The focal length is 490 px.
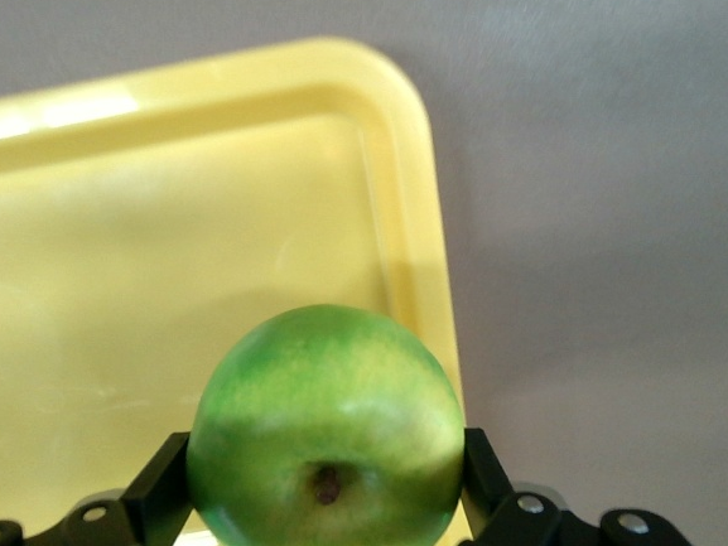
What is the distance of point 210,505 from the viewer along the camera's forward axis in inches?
4.98

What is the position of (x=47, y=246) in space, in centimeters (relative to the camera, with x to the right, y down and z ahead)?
(-13.3, -1.1, 20.3)

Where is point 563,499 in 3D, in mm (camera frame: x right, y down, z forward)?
(99, 113, 244)

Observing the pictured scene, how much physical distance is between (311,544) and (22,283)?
0.564ft

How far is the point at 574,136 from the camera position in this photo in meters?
0.195

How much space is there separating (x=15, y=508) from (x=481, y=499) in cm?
25.3

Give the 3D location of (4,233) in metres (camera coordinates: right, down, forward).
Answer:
(-0.151, -0.016, 0.201)

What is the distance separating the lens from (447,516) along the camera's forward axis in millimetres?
134

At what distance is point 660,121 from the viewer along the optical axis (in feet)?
0.632

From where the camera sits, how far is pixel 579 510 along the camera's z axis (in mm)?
255

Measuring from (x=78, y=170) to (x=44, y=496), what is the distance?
0.563ft

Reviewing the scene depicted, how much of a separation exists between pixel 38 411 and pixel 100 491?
0.051 meters

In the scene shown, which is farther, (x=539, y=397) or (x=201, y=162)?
(x=539, y=397)

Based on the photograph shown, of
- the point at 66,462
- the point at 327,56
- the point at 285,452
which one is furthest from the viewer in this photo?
the point at 66,462

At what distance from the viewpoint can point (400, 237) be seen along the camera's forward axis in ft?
0.599

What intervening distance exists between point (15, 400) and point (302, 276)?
0.152 metres

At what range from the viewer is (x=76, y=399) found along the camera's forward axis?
22.8 cm

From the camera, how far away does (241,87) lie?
16.6 cm

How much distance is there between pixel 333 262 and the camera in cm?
20.4

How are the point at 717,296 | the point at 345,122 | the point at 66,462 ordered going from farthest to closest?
the point at 66,462 → the point at 717,296 → the point at 345,122

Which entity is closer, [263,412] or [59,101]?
[263,412]

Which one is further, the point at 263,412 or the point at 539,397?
the point at 539,397

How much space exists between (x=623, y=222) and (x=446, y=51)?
0.103 metres
